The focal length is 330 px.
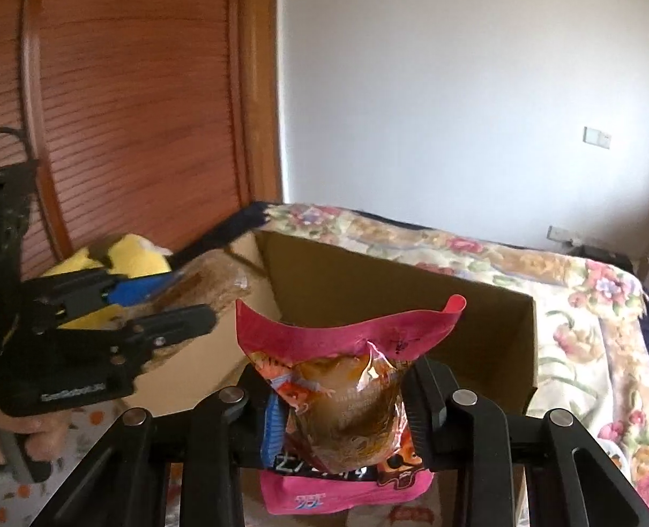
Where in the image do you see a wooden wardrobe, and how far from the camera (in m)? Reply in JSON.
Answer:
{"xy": [130, 69], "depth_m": 0.637}

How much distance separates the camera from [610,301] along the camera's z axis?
2.433ft

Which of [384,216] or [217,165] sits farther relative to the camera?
[384,216]

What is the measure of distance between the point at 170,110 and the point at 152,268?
1.642 ft

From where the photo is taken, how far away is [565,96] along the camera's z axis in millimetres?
1188

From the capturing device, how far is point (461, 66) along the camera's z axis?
1.405 m

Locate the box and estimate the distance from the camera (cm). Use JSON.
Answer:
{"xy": [494, 316], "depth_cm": 26.8}

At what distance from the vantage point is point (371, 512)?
0.631ft

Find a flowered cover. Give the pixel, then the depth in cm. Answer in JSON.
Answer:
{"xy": [586, 289], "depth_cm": 80.6}

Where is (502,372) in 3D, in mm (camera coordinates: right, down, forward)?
(161, 102, 259)

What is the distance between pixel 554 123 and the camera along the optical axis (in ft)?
4.243

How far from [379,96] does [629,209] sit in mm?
1622

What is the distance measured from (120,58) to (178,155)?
35.6cm

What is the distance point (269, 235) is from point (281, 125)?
1966 mm

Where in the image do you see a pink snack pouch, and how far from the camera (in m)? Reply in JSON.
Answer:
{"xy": [350, 407], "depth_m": 0.093}

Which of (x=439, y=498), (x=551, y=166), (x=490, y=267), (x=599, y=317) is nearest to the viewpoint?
(x=439, y=498)

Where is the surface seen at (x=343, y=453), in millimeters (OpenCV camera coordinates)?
(5, 60, 91)

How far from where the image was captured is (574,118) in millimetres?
1217

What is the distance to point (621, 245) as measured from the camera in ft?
4.412

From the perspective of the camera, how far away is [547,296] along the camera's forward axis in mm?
821

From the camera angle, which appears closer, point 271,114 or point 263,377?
point 263,377
